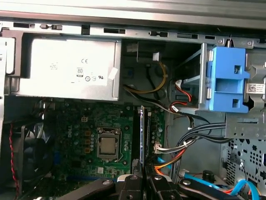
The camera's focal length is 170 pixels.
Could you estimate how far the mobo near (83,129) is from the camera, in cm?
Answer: 35.3 centimeters
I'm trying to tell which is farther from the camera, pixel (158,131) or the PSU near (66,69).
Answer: pixel (158,131)
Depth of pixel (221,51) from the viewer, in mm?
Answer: 204 millimeters
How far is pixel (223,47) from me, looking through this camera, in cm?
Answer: 20.4 centimeters
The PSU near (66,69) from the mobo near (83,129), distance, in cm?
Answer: 17.5 centimeters
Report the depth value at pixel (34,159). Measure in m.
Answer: 0.244 meters
